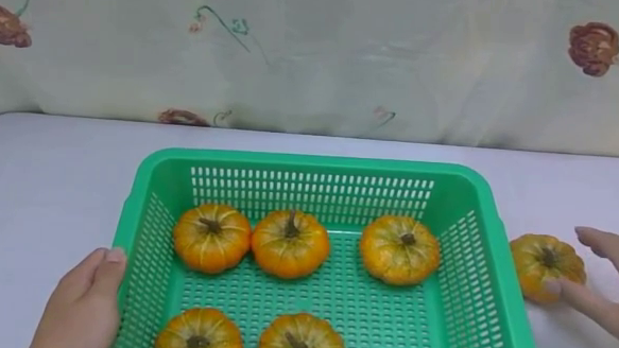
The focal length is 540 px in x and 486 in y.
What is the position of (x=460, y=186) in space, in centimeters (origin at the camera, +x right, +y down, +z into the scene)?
(15.4, 1.3, 57.2)

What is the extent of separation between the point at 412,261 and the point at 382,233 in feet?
0.134

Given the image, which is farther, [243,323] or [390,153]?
[390,153]

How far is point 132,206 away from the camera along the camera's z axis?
50.2cm

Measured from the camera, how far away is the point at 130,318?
475 millimetres

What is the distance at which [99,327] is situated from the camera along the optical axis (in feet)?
1.334

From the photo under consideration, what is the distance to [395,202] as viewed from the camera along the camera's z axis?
0.617 m

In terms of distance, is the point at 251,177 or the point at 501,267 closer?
the point at 501,267

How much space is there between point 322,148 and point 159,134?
21.5 centimetres

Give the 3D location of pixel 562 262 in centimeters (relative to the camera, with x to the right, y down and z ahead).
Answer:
(25.1, 9.6, 57.2)

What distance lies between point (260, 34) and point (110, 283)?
30.0cm

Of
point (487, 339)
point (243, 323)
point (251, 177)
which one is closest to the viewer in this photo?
point (487, 339)

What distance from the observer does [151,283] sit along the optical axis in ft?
1.701

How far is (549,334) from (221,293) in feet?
1.066

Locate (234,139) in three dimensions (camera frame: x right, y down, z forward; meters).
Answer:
(-0.096, -0.048, 0.684)

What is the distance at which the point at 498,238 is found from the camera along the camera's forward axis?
514 millimetres

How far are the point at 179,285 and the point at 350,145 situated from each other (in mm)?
286

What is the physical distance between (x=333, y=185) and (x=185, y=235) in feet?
0.597

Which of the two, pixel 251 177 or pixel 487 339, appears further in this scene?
pixel 251 177

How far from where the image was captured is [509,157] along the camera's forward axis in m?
0.705

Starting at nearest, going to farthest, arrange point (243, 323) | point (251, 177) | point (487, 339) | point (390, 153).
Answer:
point (487, 339) → point (243, 323) → point (251, 177) → point (390, 153)

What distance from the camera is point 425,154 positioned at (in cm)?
70.2

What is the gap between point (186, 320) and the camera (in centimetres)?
49.7
